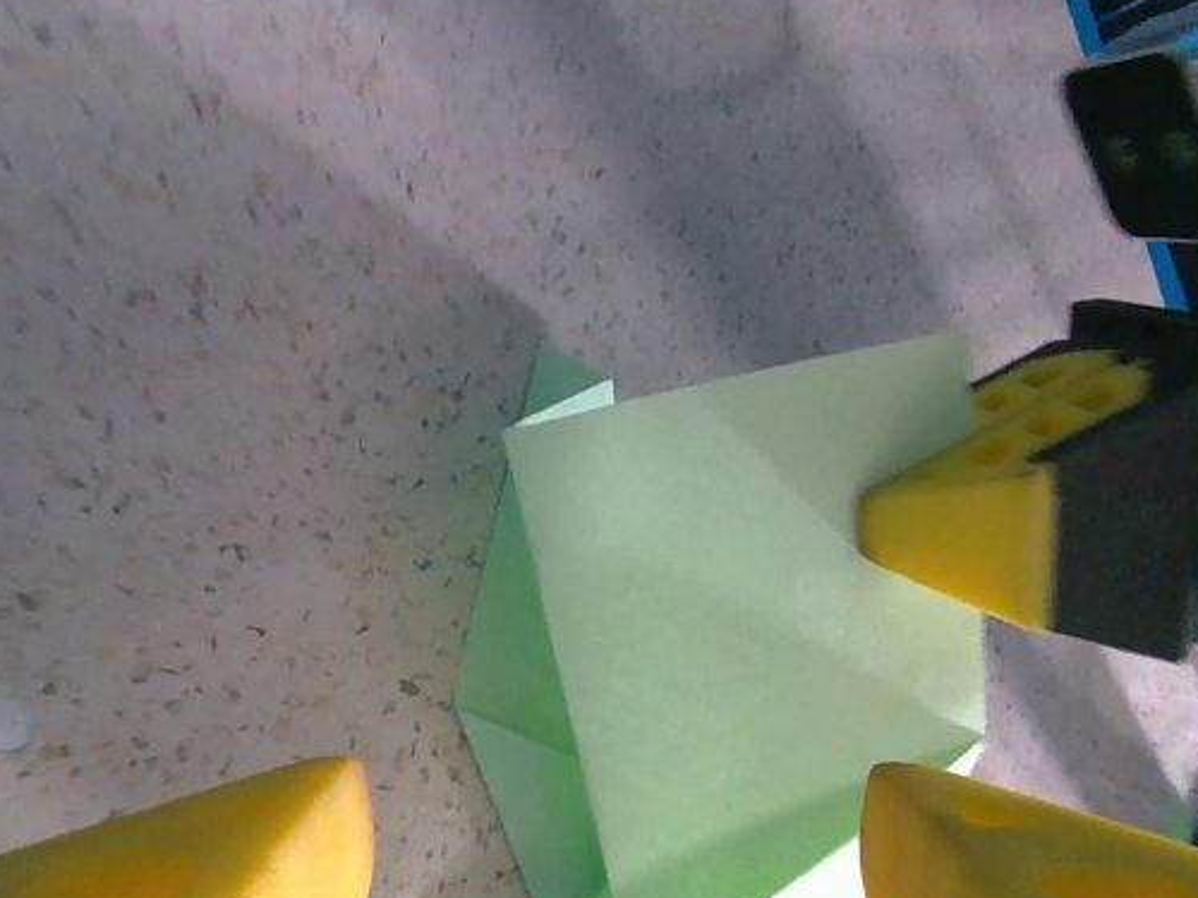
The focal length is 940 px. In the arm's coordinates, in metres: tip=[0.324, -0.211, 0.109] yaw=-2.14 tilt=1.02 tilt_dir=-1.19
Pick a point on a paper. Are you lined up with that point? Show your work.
Paper: pixel (705, 669)
Where the gripper would land if lowered straight down: (219, 779)
Gap right in the picture ≈ 0.076 m
Gap up in the picture ≈ 0.022 m
Picture right, in the arm's axes = (cos(yaw), sin(yaw)) = (cos(-2.14), sin(-2.14)) = (-0.539, -0.842)
Picture up, in the arm's axes = (-sin(yaw), cos(yaw)) = (0.842, -0.539)
Move = gap right × picture right + gap up × picture up = 0.076 × (-0.539, -0.842) + 0.022 × (0.842, -0.539) = (-0.022, -0.076) m
Target = tip + move = (0.324, -0.211) + (-0.022, -0.076) = (0.302, -0.287) m
Distance to move = √((-0.022)² + (-0.076)²) = 0.079 m
Lined up (within 0.02 m)? 0.079 ≥ 0.02, so no
